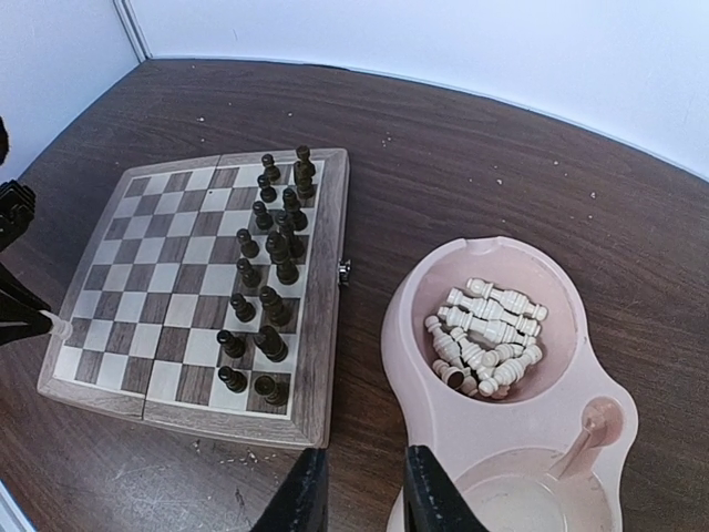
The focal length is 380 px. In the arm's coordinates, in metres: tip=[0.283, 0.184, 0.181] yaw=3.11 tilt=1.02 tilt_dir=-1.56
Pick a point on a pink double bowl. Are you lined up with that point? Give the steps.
Pink double bowl: pixel (412, 334)
Going straight down, the gripper lands at: (384, 480)
Error right in the picture ≈ 0.023 m
Error up in the picture ≈ 0.091 m
Picture right, in the arm's axes = (cos(yaw), sin(yaw)) = (cos(3.11), sin(3.11)) = (-1.000, 0.032)
Picture up, in the arm's axes = (-sin(yaw), cos(yaw)) = (-0.032, -1.000)
Move = error right · picture right + error up · picture up = 0.023 · (-1.000, 0.032) + 0.091 · (-0.032, -1.000) = (-0.026, -0.090) m
Target = tip + move = (0.283, 0.184) + (-0.026, -0.090) = (0.257, 0.094) m
Length of the move = √((-0.026)² + (-0.090)²) = 0.094 m
Lined up (within 0.02 m)? 0.094 ≥ 0.02, so no
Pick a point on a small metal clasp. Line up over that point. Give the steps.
Small metal clasp: pixel (345, 272)
Going straight down, the gripper lands at: (384, 480)
Error right in the picture ≈ -0.026 m
Error up in the picture ≈ 0.164 m
Picture right, in the arm's axes = (cos(yaw), sin(yaw)) = (cos(3.11), sin(3.11)) = (-1.000, 0.032)
Picture up, in the arm's axes = (-sin(yaw), cos(yaw)) = (-0.032, -1.000)
Move = error right · picture right + error up · picture up = -0.026 · (-1.000, 0.032) + 0.164 · (-0.032, -1.000) = (0.021, -0.165) m
Target = tip + move = (0.283, 0.184) + (0.021, -0.165) = (0.304, 0.019) m
Length of the move = √(0.021² + (-0.165)²) = 0.166 m
Lined up before moving (within 0.02 m)? 0.166 ≥ 0.02, so no
